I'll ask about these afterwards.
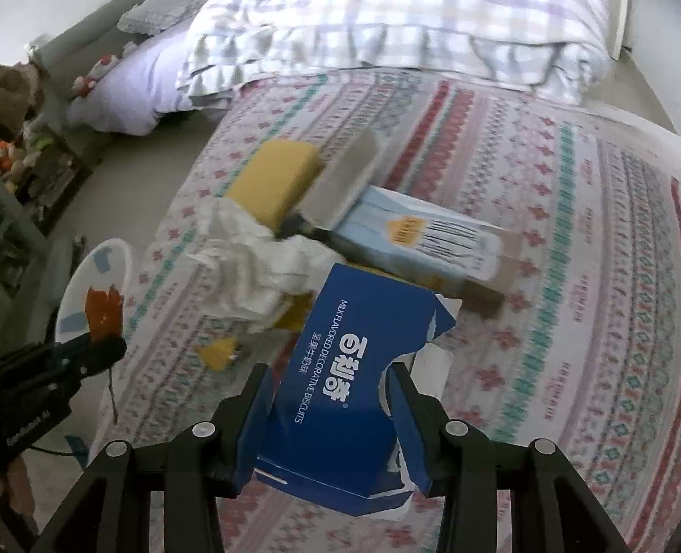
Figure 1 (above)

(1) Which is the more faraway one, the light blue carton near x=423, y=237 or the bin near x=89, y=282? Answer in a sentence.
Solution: Given the light blue carton near x=423, y=237 and the bin near x=89, y=282, the farther one from the lens is the bin.
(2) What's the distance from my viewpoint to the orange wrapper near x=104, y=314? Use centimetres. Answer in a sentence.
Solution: The distance between the lens and the orange wrapper near x=104, y=314 is 15.8 cm.
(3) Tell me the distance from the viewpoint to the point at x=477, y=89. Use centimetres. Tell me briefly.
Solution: The point at x=477, y=89 sits 28.1 cm from the camera.
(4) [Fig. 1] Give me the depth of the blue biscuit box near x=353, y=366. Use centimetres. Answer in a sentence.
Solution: Looking through the camera, the blue biscuit box near x=353, y=366 is about 10.8 cm away.
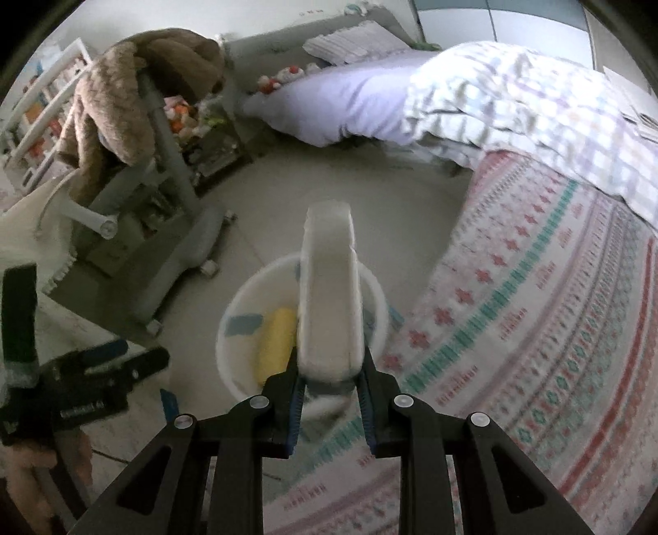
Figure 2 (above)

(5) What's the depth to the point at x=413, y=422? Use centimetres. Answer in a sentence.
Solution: The distance from the camera to the point at x=413, y=422 is 6.6 cm.
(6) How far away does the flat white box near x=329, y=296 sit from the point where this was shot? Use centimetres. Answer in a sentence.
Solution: The flat white box near x=329, y=296 has a depth from the camera of 9.7 cm.
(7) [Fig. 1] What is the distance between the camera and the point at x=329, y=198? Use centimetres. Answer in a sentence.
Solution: Relative to the camera, the point at x=329, y=198 sits at a depth of 19.1 cm.
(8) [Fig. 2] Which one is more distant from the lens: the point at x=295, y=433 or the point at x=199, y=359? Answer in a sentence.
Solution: Out of the point at x=295, y=433 and the point at x=199, y=359, the one further from the camera is the point at x=199, y=359.
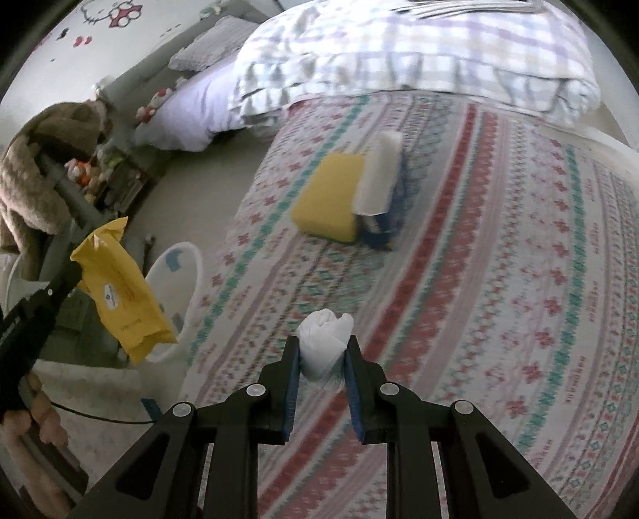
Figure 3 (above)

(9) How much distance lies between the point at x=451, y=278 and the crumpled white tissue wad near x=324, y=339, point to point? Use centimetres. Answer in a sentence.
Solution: The distance from the point at x=451, y=278 to the crumpled white tissue wad near x=324, y=339 is 12.4 cm.
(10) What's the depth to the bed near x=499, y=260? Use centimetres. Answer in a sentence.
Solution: From where the picture was taken, the bed near x=499, y=260 is about 16.3 cm away.
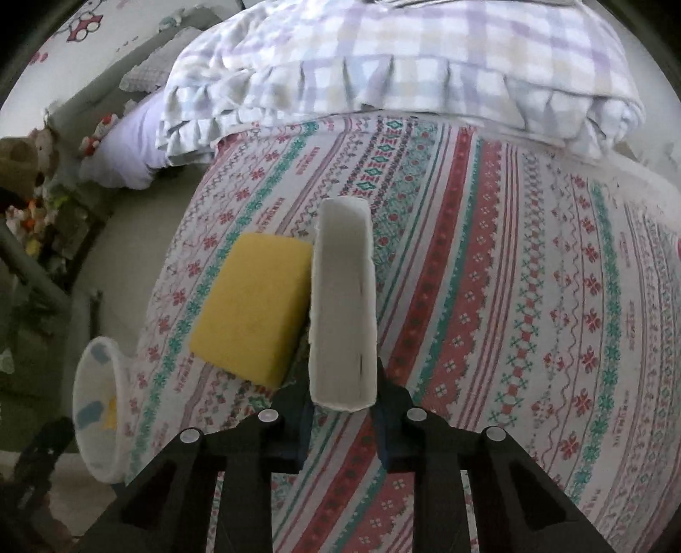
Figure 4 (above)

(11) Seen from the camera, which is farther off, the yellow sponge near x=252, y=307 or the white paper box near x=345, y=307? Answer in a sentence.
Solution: Between the yellow sponge near x=252, y=307 and the white paper box near x=345, y=307, the object deeper in the scene is the yellow sponge.
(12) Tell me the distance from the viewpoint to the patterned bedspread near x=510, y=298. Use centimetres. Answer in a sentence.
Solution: The patterned bedspread near x=510, y=298 has a depth from the camera of 13.9 cm.
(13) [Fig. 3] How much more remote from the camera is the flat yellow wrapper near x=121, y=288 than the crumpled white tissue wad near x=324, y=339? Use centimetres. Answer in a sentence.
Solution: The depth of the flat yellow wrapper near x=121, y=288 exceeds that of the crumpled white tissue wad near x=324, y=339 by 5.5 cm.
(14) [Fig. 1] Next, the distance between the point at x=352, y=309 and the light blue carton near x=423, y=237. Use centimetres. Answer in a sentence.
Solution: The light blue carton near x=423, y=237 lies at a distance from the point at x=352, y=309 of about 8.7 cm.
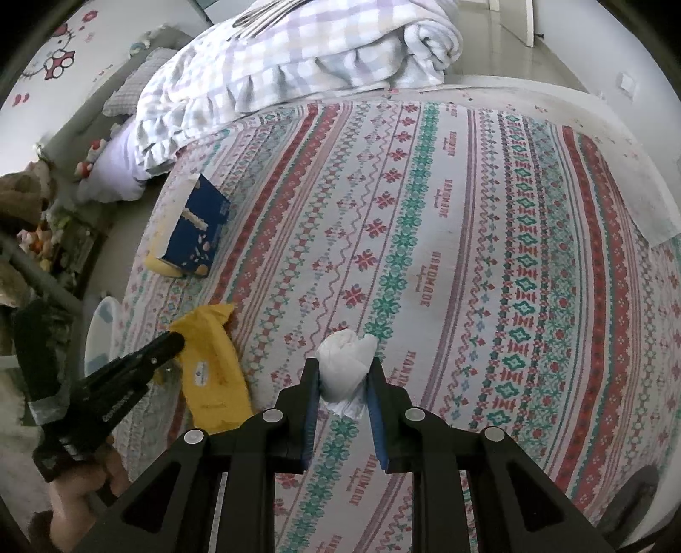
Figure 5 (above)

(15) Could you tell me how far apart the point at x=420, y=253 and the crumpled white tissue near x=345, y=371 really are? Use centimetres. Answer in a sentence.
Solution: The segment joining the point at x=420, y=253 and the crumpled white tissue near x=345, y=371 has a length of 10.7 cm.
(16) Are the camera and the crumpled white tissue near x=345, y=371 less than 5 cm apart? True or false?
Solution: false
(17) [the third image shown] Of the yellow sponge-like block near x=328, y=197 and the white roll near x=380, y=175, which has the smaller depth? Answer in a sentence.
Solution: In the depth comparison of the yellow sponge-like block near x=328, y=197 and the white roll near x=380, y=175, the closer one is the white roll.
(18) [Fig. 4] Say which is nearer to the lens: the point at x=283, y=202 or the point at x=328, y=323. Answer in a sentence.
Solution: Comparing the point at x=283, y=202 and the point at x=328, y=323, the smaller distance from the camera belongs to the point at x=328, y=323.
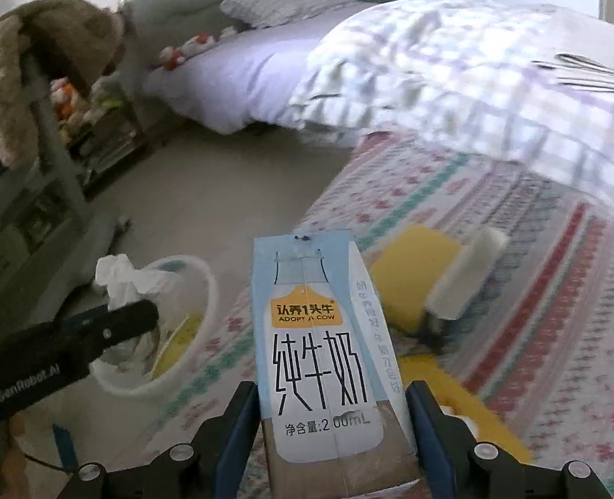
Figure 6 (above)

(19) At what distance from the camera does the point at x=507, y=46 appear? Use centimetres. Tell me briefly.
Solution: The scene depth at the point at x=507, y=46 is 30.5 cm.
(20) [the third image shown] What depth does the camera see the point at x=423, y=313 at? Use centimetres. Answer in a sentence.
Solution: By my estimate, the point at x=423, y=313 is 17.3 cm from the camera.
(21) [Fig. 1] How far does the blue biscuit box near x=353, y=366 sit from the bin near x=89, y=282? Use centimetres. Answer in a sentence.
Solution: Going straight from the bin near x=89, y=282 to the blue biscuit box near x=353, y=366 covers 45.0 cm.
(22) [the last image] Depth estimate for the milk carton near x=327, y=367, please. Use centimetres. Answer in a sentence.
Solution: The milk carton near x=327, y=367 has a depth from the camera of 10.3 cm.
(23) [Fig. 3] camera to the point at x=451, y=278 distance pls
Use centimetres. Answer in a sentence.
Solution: Along the camera's viewing axis, the point at x=451, y=278 is 17.4 cm out.
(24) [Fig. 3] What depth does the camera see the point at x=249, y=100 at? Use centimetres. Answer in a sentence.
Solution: The picture puts the point at x=249, y=100 at a depth of 39.1 cm.
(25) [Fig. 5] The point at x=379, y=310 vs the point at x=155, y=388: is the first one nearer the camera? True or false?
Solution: true
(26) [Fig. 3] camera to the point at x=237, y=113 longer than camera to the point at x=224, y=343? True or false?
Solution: true
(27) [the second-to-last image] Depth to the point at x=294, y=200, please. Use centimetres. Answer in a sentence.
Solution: The point at x=294, y=200 lies at roughly 23.1 cm from the camera.
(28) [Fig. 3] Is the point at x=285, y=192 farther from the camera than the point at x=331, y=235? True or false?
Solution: true
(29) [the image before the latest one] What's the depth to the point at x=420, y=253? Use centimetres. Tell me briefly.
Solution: The scene depth at the point at x=420, y=253 is 17.8 cm.
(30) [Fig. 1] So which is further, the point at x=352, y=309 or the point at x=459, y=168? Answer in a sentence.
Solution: From the camera's viewpoint, the farther of the point at x=352, y=309 and the point at x=459, y=168 is the point at x=459, y=168.
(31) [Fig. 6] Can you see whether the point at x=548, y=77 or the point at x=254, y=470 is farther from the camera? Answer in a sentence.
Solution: Given the point at x=548, y=77 and the point at x=254, y=470, the farther one from the lens is the point at x=548, y=77.
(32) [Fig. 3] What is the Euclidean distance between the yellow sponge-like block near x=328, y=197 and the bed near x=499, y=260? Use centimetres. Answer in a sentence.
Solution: In the real scene, the yellow sponge-like block near x=328, y=197 and the bed near x=499, y=260 are separated by 15.6 cm, point to point.
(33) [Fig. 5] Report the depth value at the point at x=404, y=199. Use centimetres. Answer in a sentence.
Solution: The camera sees the point at x=404, y=199 at a depth of 19.6 cm.
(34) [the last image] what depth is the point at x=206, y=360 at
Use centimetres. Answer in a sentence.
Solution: Looking through the camera, the point at x=206, y=360 is about 27.2 cm away.
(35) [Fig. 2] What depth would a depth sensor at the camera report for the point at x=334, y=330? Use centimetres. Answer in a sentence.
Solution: The z-distance from the camera to the point at x=334, y=330 is 9.3 cm.
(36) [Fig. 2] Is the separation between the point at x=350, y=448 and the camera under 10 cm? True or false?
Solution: false
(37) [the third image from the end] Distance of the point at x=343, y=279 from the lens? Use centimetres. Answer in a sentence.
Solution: The point at x=343, y=279 has a depth from the camera of 10.1 cm.
